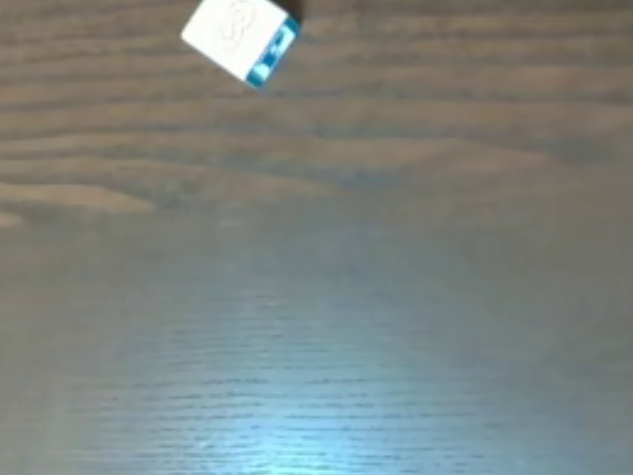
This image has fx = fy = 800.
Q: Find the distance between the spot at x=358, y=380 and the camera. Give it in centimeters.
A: about 32.4cm
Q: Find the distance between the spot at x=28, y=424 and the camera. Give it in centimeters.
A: about 34.6cm
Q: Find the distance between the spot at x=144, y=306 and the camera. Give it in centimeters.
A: about 33.5cm
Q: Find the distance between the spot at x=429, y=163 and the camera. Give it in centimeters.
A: about 31.5cm
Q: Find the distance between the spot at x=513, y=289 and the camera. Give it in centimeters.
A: about 31.3cm
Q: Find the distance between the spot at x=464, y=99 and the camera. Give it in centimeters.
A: about 31.2cm
